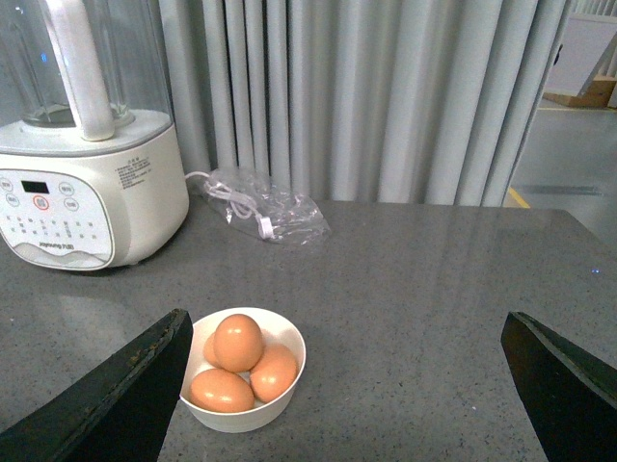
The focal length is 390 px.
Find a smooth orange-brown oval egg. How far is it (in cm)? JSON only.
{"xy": [238, 341], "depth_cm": 31.7}
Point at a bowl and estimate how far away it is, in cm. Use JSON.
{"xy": [280, 331], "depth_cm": 38.1}
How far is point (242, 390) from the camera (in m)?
0.32
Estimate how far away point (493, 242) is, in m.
0.61
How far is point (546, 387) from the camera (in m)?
0.08
